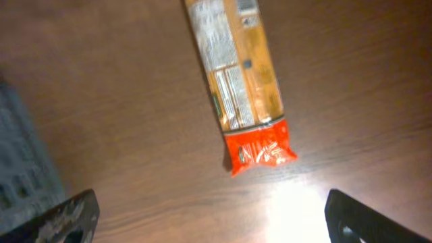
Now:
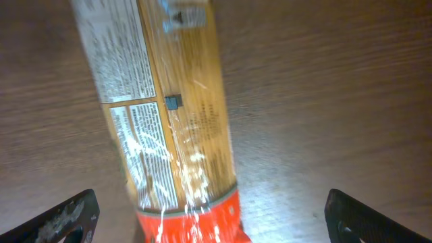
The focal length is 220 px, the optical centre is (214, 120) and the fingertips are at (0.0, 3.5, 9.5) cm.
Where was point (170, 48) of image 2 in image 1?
[243, 38]
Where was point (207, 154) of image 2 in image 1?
[267, 92]
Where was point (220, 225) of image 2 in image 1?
[278, 137]
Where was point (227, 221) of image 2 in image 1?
[282, 136]
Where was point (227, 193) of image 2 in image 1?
[280, 117]
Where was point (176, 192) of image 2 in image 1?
[253, 115]
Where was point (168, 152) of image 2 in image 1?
[247, 92]
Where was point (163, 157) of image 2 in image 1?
[244, 95]
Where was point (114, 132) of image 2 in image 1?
[215, 87]
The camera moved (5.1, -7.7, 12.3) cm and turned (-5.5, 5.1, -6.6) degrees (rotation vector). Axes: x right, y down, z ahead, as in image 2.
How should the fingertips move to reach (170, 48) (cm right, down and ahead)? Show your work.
Match in image 1: (243, 38)
Lens distortion: small
Without the rotation = (243, 38) rotated by (5.5, -5.1, 6.6) degrees = (235, 17)
Parallax in x = 235 − 170 = 65 px
Pixels from centre = 235 − 214 = 21 px
Depth = (focal length × move right − pixels from centre × move ahead) ÷ parallax = (220 × 5.1 − 21 × 12.3) ÷ 65 = (1122 − 258.3) ÷ 65 = 863.7 ÷ 65 = 13.3 cm
Right of the camera = (x − centre x) × depth ÷ focal length = (170 − 214) × 13.3 ÷ 220 = -2.7 cm
Down from the camera = (y − centre y) × depth ÷ focal length = (48 − 120) × 13.3 ÷ 220 = -4.4 cm
Offset = (right, down, depth) − fingertips = (-2.7, -4.4, 13.3) − (0.0, 3.5, 9.5) = (-2.7, -7.9, 3.8) cm
Between the fingers? no
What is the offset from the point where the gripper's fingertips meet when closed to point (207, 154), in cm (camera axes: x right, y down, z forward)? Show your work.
Match in image 1: (267, 92)
Lens distortion: small
Without the rotation = (267, 92) rotated by (5.5, -5.1, 6.6) degrees = (251, 76)
Parallax in y = 76 − 154 = -78 px
Pixels from centre = 76 − 120 = -44 px
Depth = (focal length × move down − pixels from centre × move ahead) ÷ parallax = (220 × (-7.7) − (-44) × 12.3) ÷ (-78) = (-1694 − (-541.2)) ÷ (-78) = -1152.8 ÷ (-78) = 14.8 cm
Right of the camera = (x − centre x) × depth ÷ focal length = (207 − 214) × 14.8 ÷ 220 = -0.5 cm
Down from the camera = (y − centre y) × depth ÷ focal length = (154 − 120) × 14.8 ÷ 220 = 2.3 cm
Offset = (right, down, depth) − fingertips = (-0.5, 2.3, 14.8) − (0.0, 3.5, 9.5) = (-0.5, -1.2, 5.3) cm
Between the fingers? no
